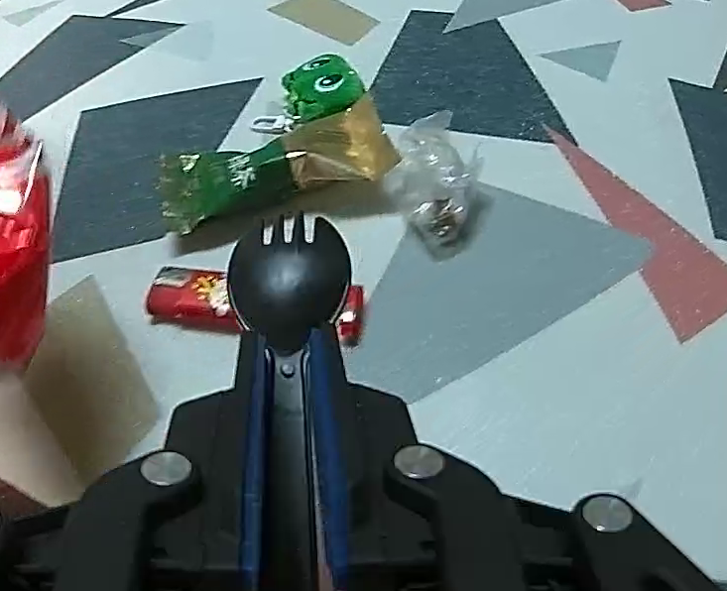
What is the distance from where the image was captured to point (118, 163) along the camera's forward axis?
0.298 metres

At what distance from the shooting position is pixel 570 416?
205mm

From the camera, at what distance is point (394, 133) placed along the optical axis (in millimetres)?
305

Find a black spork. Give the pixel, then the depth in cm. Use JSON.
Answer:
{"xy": [284, 258], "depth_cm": 14.0}

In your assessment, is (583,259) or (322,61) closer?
(583,259)

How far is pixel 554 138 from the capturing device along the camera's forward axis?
0.983 ft

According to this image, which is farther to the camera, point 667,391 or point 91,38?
point 91,38

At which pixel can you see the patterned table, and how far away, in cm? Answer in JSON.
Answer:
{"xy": [680, 357], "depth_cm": 21.6}

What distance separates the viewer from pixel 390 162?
25.5cm

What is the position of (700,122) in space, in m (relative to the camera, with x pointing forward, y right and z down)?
(0.306, 0.199, -0.091)

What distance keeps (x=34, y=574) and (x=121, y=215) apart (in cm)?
23.5

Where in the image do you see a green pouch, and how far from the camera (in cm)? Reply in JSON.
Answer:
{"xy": [323, 84], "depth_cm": 30.0}

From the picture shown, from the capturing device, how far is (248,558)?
6.9cm

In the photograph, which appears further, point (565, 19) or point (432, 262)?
point (565, 19)

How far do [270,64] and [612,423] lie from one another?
0.282 meters

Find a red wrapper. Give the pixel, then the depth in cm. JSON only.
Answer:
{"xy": [184, 302], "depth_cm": 22.9}

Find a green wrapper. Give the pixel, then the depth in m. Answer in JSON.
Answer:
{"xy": [244, 183], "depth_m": 0.251}

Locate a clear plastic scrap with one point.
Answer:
[437,178]

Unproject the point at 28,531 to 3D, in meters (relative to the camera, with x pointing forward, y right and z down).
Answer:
(0.068, -0.043, 0.033)

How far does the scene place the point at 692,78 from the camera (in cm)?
33.6

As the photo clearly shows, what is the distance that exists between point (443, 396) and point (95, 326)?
140mm

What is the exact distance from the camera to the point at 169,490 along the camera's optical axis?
7.4 cm

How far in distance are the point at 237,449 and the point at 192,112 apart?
0.922ft
